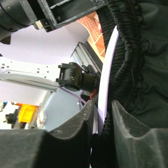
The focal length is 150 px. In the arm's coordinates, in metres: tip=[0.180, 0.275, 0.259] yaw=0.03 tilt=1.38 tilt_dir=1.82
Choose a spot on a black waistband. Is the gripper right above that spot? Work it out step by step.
Black waistband: at (128, 52)
Spot straight below the gripper: (102, 101)
Error right in the image: about 0.020 m
Error up in the image: about 0.057 m
Image right, in the arm's axes = (cos(yaw), sin(yaw)) = (cos(0.03), sin(0.03)) = (1.000, 0.030)
Image up, in the arm's axes = (-sin(yaw), cos(yaw)) = (-0.030, 1.000)
Move = error right * image right + error up * image up = 0.020 * (1.000, 0.030) + 0.057 * (-0.030, 1.000) = (0.018, 0.058) m
New position = tip + move = (0.180, 0.275) + (0.018, 0.058) = (0.198, 0.333) m
Distance to move = sqrt(0.018^2 + 0.058^2) = 0.061 m
Lined up (within 0.02 m)? 0.061 >= 0.02, so no
